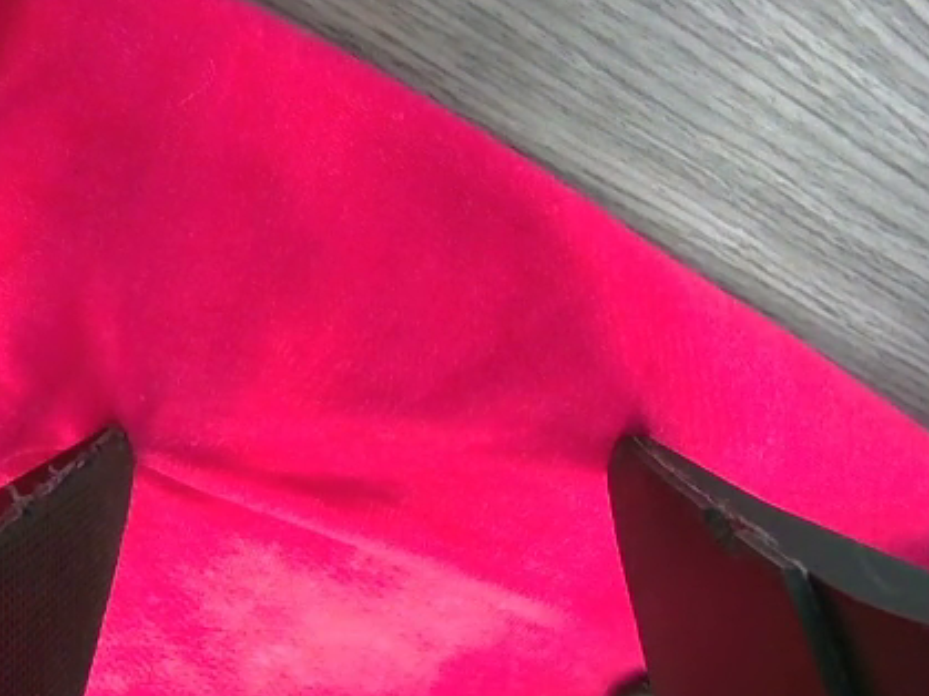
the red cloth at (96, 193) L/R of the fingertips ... left
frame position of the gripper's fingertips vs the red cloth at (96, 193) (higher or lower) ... lower
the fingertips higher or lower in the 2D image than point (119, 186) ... lower
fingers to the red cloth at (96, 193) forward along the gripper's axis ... 0.017 meters
